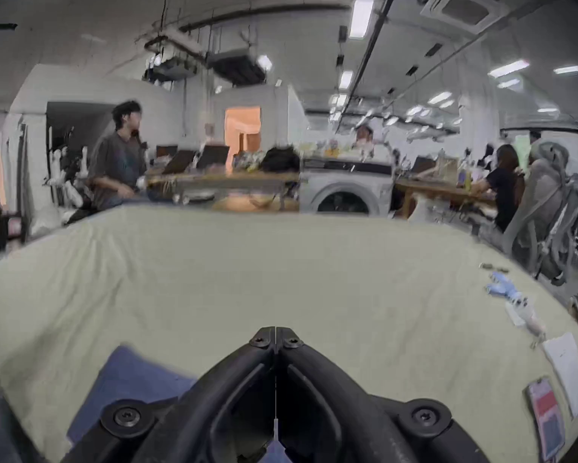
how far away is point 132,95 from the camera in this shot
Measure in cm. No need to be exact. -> It's 343 centimetres away.
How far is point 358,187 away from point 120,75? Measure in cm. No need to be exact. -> I get 547 centimetres.
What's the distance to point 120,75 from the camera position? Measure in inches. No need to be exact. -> Estimated at 114 inches.
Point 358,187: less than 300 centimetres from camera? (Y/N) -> Y.
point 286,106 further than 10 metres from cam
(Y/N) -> N.
